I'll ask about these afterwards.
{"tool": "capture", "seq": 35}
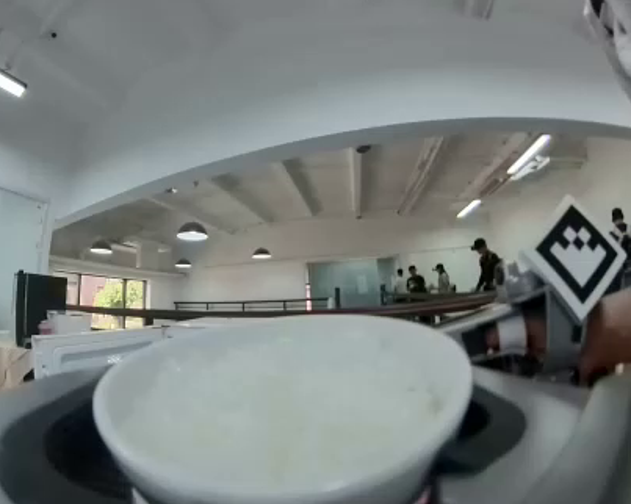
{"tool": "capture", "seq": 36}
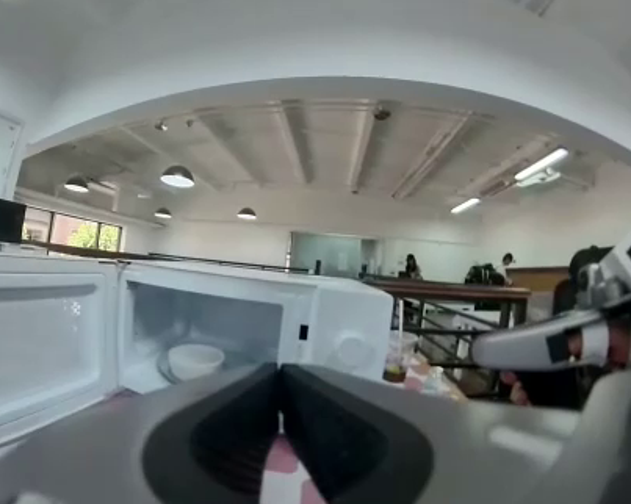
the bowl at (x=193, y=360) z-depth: 0.36 m
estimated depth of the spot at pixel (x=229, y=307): 0.57 m
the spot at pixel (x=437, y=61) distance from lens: 1.19 m
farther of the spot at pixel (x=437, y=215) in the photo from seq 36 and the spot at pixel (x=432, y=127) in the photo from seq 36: The spot at pixel (x=437, y=215) in the photo from seq 36
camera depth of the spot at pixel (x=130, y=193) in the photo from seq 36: 4.32 m
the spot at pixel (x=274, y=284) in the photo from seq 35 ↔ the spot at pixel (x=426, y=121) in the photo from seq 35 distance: 4.75 m
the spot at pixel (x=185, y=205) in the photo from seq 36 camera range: 5.34 m
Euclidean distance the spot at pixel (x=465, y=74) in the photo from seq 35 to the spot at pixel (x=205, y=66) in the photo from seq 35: 2.35 m
